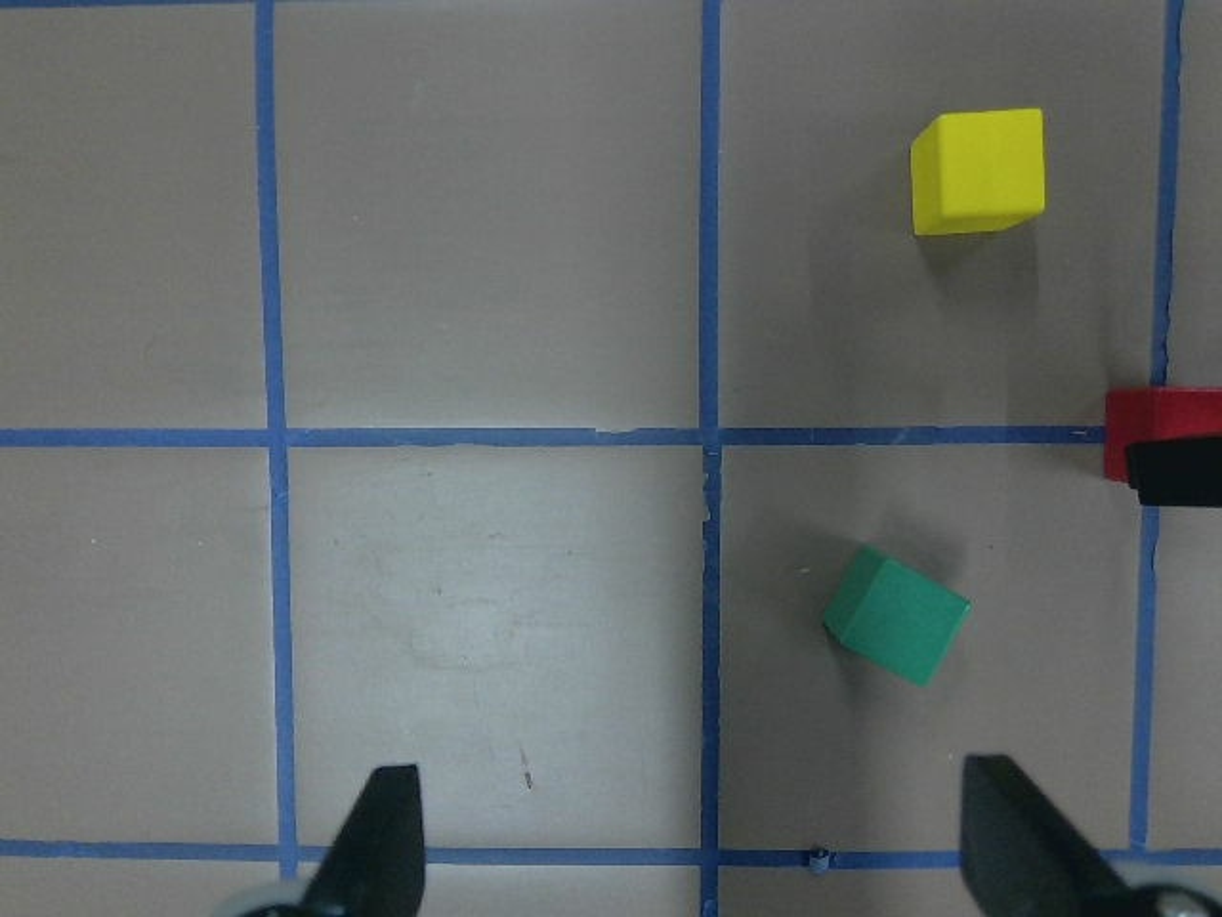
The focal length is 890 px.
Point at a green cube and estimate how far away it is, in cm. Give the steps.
Position in the image: (892, 616)
Edge pixels: (841, 586), (949, 646)
Size in the image = √((949 - 841)² + (646 - 586)²) = 124 px
True size ≈ 6.0 cm
Distance from the camera = focal length × true size / size in the image = 890 × 6.0 / 124 = 43.1 cm
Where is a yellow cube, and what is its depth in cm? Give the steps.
Position in the image: (978, 161)
Edge pixels: (912, 176), (1043, 168)
Size in the image = √((1043 - 912)² + (176 - 168)²) = 131 px
True size ≈ 6.3 cm
Distance from the camera = focal length × true size / size in the image = 890 × 6.3 / 131 = 42.8 cm
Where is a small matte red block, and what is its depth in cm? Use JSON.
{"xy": [1142, 415], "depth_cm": 44.3}
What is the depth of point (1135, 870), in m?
0.498
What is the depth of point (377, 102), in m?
0.475
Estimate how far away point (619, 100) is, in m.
0.473
